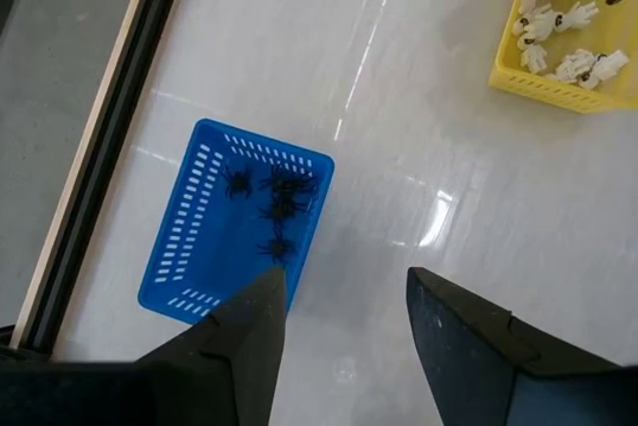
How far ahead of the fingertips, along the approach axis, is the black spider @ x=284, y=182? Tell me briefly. Approx. 232 mm.
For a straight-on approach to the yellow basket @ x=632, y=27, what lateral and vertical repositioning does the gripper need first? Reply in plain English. Needs 251 mm to the right and 94 mm up to point at the yellow basket @ x=632, y=27.
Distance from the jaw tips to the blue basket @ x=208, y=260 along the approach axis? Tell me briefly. Close to 213 mm.
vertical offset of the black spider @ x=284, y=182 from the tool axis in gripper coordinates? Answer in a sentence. The up/down move of the end effector in its own frame that lines it up with the black spider @ x=284, y=182 is 32 mm down.
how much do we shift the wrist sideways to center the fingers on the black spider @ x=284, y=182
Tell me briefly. 36 mm to the left, more or less.
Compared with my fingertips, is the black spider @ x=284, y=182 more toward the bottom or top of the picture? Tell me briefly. The black spider @ x=284, y=182 is closer to the top edge than the fingertips.
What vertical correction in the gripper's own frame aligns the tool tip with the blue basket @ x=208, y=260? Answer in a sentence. The up/down offset of the blue basket @ x=208, y=260 from the tool axis, in gripper coordinates, is 99 mm down.
